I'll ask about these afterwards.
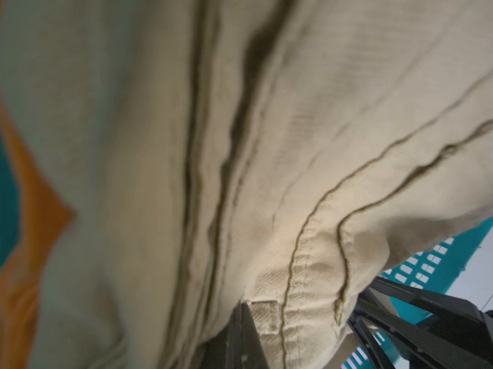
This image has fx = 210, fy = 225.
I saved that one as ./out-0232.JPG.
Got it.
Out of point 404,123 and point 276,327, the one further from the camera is point 276,327.
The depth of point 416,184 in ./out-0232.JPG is 93 millimeters.
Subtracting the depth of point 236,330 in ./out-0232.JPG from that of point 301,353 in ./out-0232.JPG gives 45 millimeters.
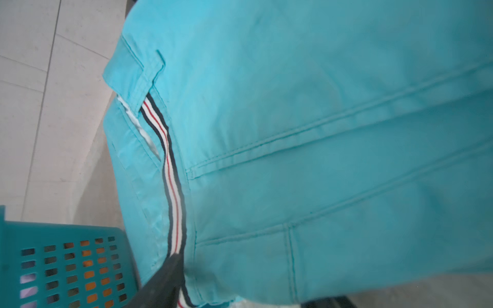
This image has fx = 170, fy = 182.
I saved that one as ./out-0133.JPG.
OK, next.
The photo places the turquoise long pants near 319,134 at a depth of 73 millimeters.
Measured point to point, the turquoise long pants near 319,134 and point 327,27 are 42 millimeters apart.
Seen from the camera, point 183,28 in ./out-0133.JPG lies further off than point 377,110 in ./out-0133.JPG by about 51 millimeters.
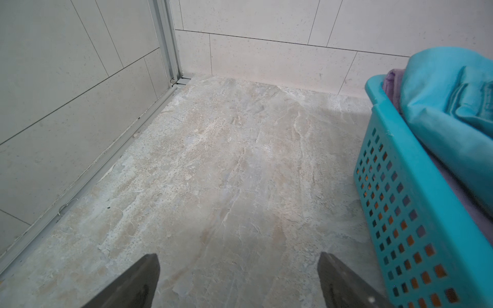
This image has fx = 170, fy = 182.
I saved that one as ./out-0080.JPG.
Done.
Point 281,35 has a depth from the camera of 348 millimeters.
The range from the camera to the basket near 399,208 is 129 millimeters.
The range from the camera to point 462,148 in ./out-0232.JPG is 87 millimeters.
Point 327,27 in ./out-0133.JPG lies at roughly 73 millimeters from the camera.
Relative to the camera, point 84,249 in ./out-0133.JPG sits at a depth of 182 millimeters.
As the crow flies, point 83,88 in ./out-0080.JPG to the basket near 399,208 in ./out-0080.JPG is 377 millimeters.
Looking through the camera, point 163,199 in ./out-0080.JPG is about 198 millimeters away.
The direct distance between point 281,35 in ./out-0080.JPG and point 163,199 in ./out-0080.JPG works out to 355 millimeters.
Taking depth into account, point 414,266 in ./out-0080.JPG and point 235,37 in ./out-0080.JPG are 418 millimeters apart.
